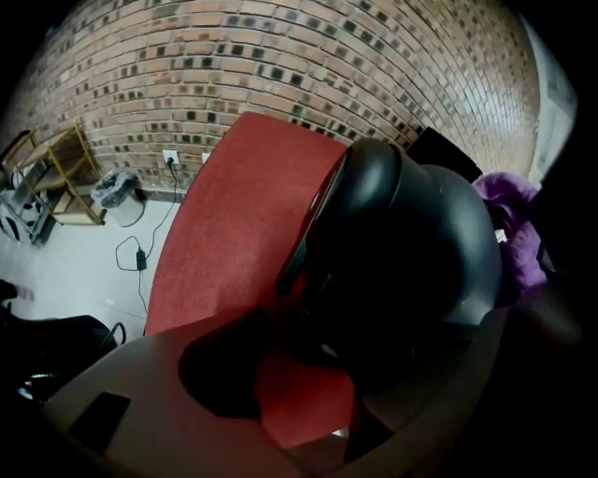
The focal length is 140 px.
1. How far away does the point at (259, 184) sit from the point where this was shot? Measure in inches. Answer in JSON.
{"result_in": 6.6}
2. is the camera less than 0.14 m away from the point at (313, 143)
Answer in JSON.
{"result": false}
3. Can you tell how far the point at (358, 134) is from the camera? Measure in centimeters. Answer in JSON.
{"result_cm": 58.8}
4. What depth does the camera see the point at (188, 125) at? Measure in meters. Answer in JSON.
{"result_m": 0.461}
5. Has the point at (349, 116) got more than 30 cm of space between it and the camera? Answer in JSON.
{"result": true}
